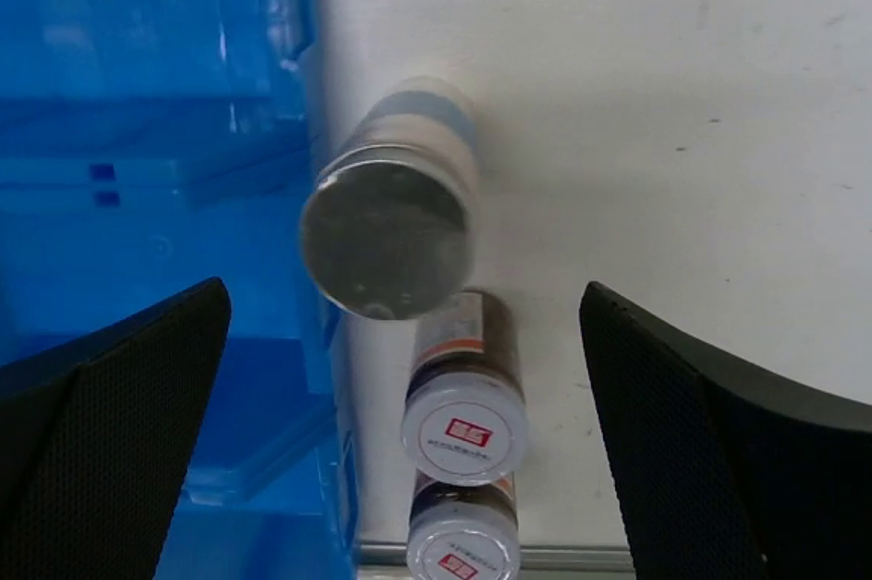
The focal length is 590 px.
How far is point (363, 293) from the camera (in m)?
0.193
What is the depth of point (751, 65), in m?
0.299
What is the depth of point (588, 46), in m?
0.301
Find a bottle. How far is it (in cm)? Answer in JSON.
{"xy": [466, 422], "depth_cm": 27.9}
